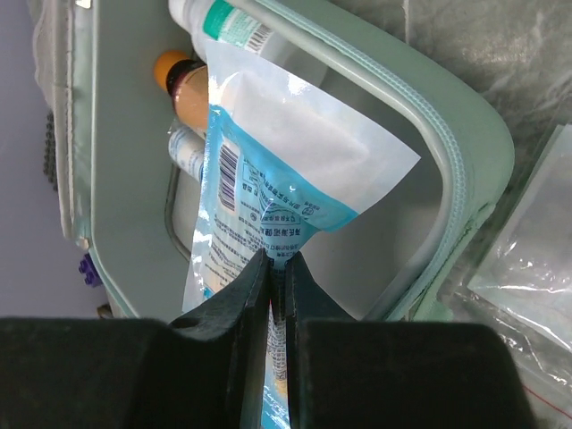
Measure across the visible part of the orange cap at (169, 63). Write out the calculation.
Real size ~ 2.5 cm
Opposite edges: (157, 82), (178, 51)
Size in the image = sqrt((178 - 157)**2 + (82 - 51)**2) = 37 px
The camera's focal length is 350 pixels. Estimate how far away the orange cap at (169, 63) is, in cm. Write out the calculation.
Distance from the camera = focal length * real size / size in the image = 350 * 2.5 / 37 = 23.6 cm
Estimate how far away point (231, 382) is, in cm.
5.7
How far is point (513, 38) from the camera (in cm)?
14.2
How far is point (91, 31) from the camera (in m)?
0.202
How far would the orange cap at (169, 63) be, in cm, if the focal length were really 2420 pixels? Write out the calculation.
Distance from the camera = focal length * real size / size in the image = 2420 * 2.5 / 37 = 163.5 cm
